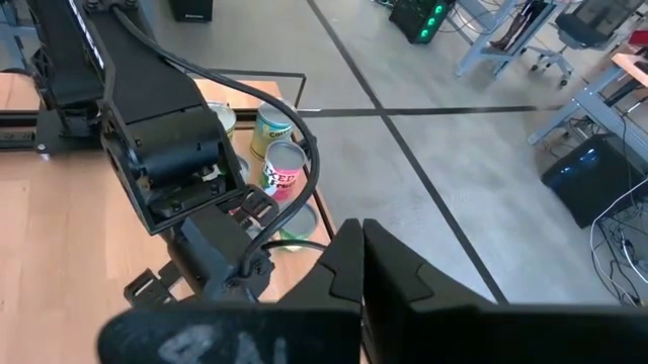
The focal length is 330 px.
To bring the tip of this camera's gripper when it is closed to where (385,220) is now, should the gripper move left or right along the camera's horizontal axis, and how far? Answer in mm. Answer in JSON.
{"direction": "right", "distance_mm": 339}

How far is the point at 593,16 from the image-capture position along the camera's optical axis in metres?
3.085

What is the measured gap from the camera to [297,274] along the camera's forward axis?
504 millimetres

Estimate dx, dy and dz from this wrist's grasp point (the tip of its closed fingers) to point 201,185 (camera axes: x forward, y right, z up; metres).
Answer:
(0.148, -0.106, 0.014)

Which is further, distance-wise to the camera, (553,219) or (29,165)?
(553,219)

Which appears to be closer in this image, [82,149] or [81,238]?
[81,238]

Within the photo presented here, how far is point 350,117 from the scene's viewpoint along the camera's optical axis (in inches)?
92.35

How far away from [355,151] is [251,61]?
41.63 inches

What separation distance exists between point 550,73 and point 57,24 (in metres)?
5.063

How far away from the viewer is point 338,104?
2.404 m

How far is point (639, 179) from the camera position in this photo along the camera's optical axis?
210.8 centimetres

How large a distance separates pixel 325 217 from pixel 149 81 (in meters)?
0.419

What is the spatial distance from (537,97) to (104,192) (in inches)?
163.81

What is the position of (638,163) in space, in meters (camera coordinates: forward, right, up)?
(2.168, 2.107, 0.109)

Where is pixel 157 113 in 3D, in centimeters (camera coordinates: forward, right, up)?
(22.4, -11.4, 4.5)

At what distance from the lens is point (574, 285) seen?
2010 millimetres

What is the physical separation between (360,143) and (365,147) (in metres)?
0.042

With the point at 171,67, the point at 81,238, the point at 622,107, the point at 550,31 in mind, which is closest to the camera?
the point at 171,67

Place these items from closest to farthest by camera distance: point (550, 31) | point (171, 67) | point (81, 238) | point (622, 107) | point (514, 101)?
point (171, 67)
point (81, 238)
point (622, 107)
point (514, 101)
point (550, 31)

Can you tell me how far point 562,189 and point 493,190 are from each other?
25.57 inches

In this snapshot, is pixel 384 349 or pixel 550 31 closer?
pixel 384 349

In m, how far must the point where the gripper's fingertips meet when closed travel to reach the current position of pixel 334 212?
1.673

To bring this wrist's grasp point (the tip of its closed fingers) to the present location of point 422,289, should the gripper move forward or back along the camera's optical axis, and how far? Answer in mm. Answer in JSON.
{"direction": "back", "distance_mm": 47}

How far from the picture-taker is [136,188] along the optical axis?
22.5cm

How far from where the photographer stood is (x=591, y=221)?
2354mm

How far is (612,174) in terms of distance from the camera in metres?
2.226

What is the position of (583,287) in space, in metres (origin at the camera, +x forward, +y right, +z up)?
(2.026, 1.629, -0.676)
